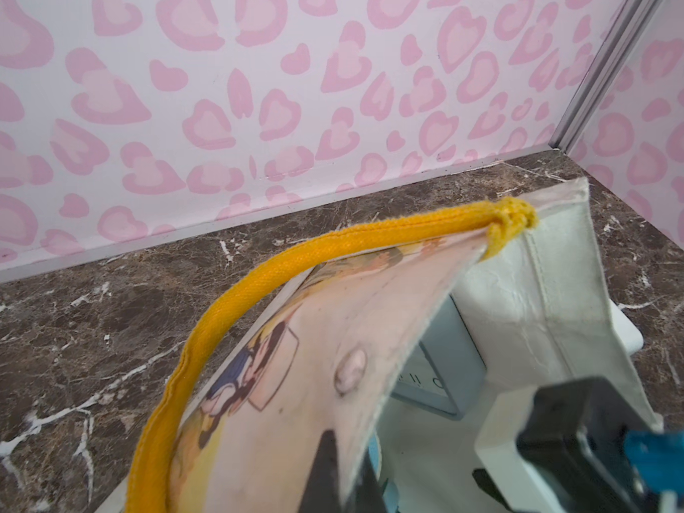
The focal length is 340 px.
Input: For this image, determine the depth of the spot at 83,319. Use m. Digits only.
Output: 0.392
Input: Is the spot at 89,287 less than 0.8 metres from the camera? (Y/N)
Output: Y
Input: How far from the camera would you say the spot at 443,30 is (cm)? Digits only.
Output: 44.4
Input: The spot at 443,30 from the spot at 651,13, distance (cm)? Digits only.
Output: 34.6
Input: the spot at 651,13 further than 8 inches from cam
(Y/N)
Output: Y
